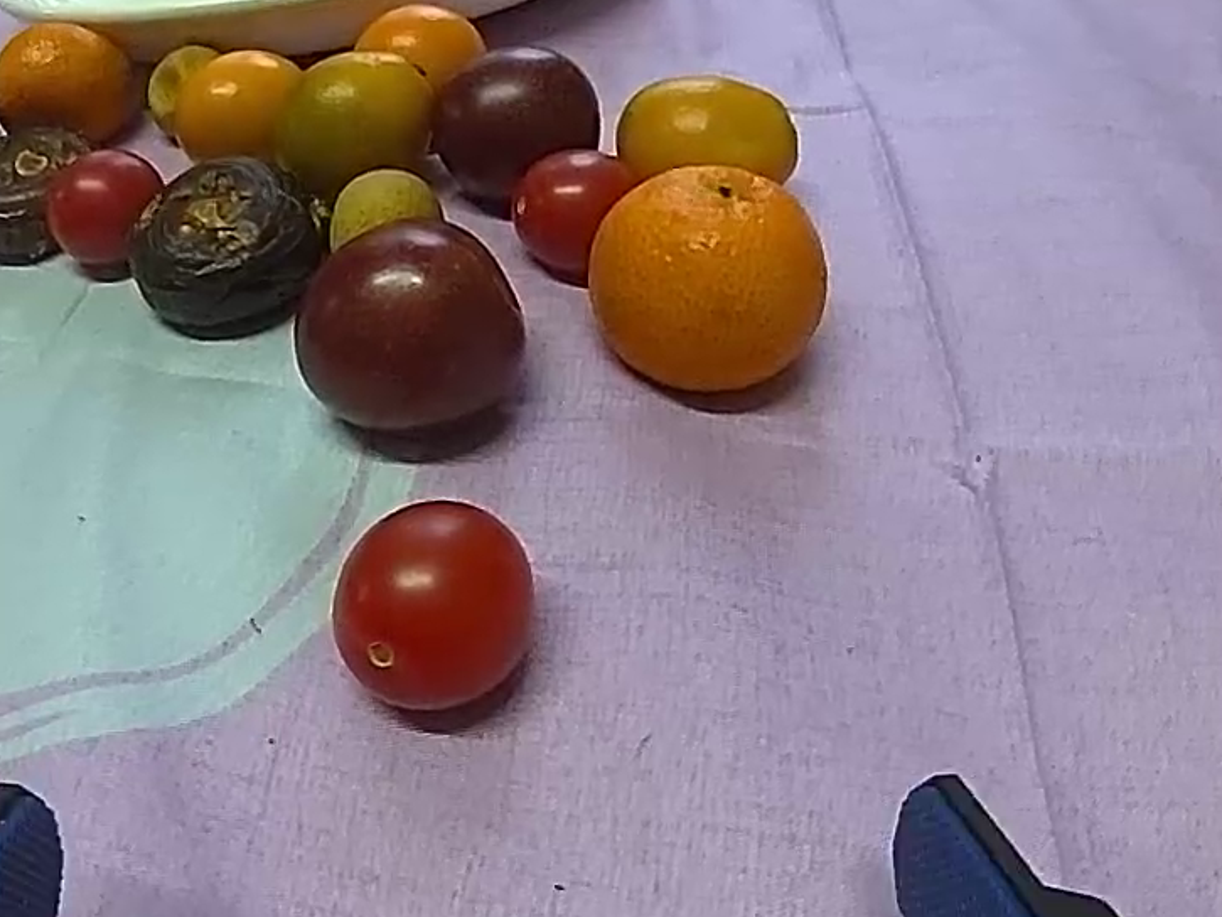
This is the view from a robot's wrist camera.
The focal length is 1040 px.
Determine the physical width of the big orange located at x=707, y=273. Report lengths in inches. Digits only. 1.8
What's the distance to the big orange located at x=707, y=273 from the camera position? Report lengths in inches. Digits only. 7.0
